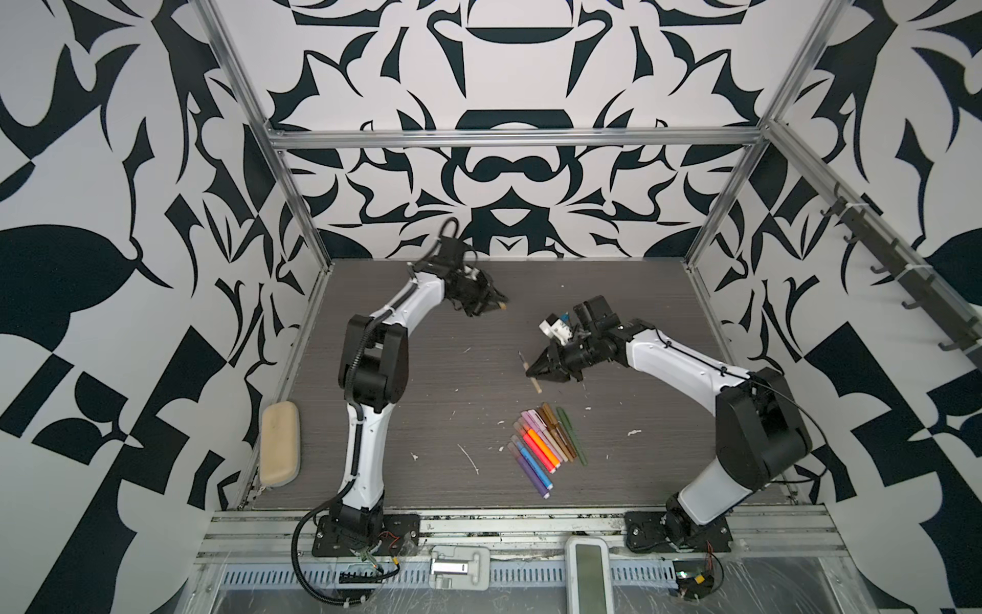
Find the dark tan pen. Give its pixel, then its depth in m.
(549, 412), 0.905 m
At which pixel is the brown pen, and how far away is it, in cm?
(539, 410), 90.9 cm
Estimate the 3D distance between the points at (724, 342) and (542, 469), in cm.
65.9
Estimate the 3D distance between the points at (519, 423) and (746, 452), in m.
0.501
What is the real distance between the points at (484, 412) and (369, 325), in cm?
47.1
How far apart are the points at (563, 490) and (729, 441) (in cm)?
42.1
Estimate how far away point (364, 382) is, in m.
0.590
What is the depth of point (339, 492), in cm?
64.6
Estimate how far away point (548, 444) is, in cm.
86.0
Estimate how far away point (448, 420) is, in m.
0.903
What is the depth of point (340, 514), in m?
0.656
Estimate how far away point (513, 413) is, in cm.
91.1
